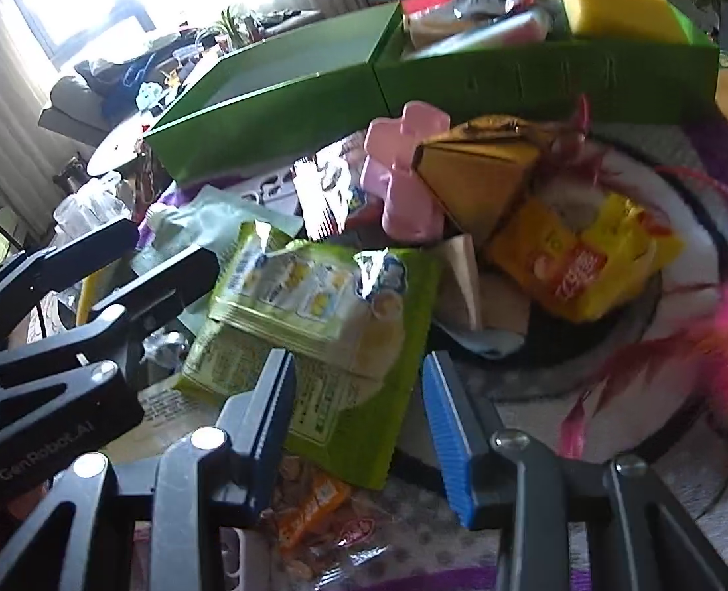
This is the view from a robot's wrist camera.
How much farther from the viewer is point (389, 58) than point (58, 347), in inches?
From the camera, point (389, 58) is more distant than point (58, 347) by 7.8 in.
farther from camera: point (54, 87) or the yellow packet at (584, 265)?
Between point (54, 87) and the yellow packet at (584, 265), the more distant from the lens is point (54, 87).
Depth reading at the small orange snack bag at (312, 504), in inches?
From where the picture was taken, the small orange snack bag at (312, 504) is about 6.1 in away.
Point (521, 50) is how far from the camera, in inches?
The camera depth at point (521, 50) is 9.0 in.
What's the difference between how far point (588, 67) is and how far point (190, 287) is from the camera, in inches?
The extra depth of point (588, 67) over point (190, 287) is 3.3 in.
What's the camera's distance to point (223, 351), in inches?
Point (223, 351) appears at a camera distance of 7.0 in.
